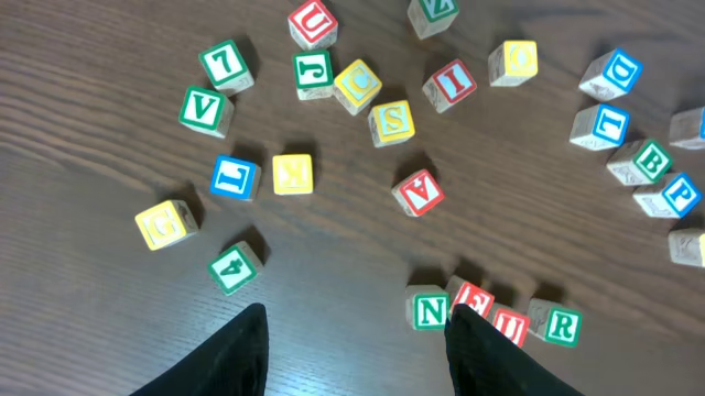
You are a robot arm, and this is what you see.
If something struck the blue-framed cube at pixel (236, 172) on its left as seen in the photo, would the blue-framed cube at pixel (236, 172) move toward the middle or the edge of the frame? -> the middle
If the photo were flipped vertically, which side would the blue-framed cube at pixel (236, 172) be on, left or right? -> left
